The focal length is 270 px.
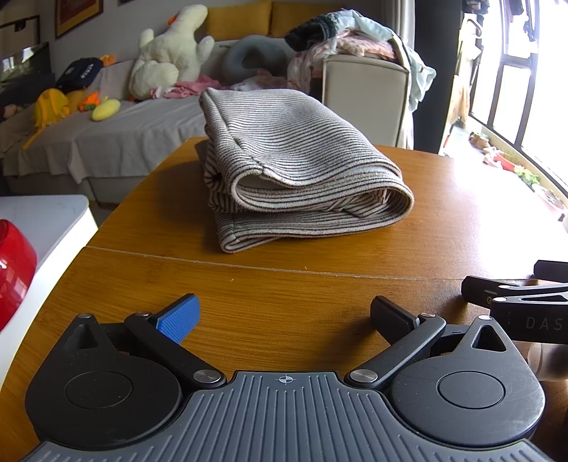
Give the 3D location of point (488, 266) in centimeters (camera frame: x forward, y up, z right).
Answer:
(18.0, -2.7, 17.7)

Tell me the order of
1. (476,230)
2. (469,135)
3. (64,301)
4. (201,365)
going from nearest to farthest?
(201,365) < (64,301) < (476,230) < (469,135)

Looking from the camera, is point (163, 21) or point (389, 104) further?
point (163, 21)

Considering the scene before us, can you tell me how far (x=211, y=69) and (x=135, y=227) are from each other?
1221 mm

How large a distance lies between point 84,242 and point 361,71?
79.7cm

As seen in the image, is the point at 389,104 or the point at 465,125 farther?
the point at 465,125

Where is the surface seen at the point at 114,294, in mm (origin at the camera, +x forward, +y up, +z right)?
(156, -41, -119)

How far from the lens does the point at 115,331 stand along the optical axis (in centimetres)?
8.2

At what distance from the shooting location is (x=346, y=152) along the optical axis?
0.654ft

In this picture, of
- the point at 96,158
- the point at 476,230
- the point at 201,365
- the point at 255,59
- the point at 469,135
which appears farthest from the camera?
the point at 469,135

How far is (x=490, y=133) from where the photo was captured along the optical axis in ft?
7.50

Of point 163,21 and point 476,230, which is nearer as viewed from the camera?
point 476,230

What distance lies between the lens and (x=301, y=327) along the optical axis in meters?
0.15

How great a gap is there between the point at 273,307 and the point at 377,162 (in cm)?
13.3

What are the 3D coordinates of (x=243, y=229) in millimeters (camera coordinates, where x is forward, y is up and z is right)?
(182, 4, -28)

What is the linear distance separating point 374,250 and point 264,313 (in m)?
0.10

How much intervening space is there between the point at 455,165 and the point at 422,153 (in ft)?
0.19

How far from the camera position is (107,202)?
1.06 metres

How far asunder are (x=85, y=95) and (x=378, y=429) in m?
2.04

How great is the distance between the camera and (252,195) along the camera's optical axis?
0.17 meters

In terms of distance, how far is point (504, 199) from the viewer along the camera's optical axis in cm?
27.4

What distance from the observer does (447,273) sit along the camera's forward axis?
176 millimetres

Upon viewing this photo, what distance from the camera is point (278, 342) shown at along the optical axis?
0.14 meters
